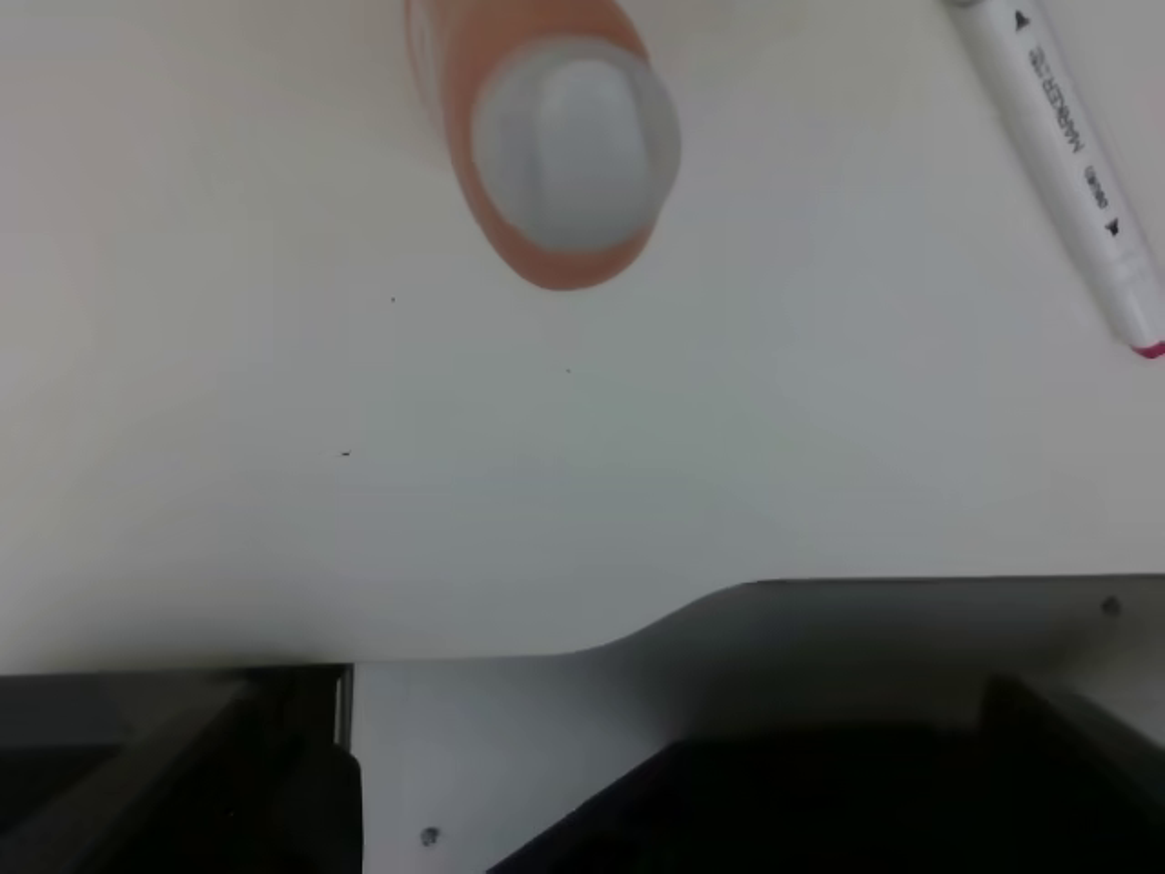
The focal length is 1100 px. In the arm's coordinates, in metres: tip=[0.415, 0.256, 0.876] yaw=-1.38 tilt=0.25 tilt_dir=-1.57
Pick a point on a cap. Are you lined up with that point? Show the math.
Cap: pixel (577, 148)
Spot straight below the gripper: (438, 287)
Gap right in the picture: about 0.008 m
Gap up in the picture: about 0.052 m
Picture right, in the arm's axes = (cos(yaw), sin(yaw)) = (cos(-1.38), sin(-1.38)) = (0.190, -0.982)
Picture up, in the arm's axes = (-sin(yaw), cos(yaw)) = (0.982, 0.190)
Move = gap right * picture right + gap up * picture up = 0.008 * (0.190, -0.982) + 0.052 * (0.982, 0.190) = (0.053, 0.002) m
Goal = tip + move = (0.415, 0.256) + (0.053, 0.002) = (0.468, 0.258) m
Distance to move = sqrt(0.053^2 + 0.002^2) = 0.053 m
Lined up (within 0.02 m)? 0.053 >= 0.02, so no
